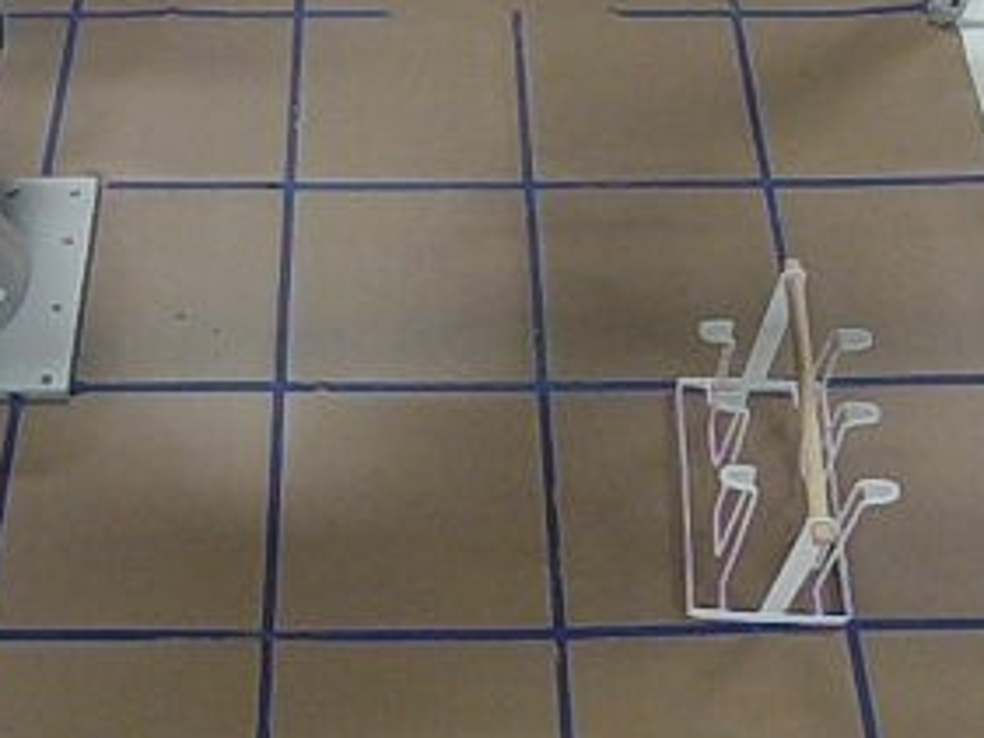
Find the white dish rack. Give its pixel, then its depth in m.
(775, 515), 1.107 m
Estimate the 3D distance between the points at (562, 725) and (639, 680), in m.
0.074
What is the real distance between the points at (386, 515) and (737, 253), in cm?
43.9
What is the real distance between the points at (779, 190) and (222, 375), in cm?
58.2
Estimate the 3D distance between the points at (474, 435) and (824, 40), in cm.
62.8
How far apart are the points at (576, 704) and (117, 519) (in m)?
0.420
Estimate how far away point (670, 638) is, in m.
1.058
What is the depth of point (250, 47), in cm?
139.4
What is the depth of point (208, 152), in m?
1.319
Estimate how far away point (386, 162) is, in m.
1.311
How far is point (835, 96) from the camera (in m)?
1.354
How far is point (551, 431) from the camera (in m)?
1.153
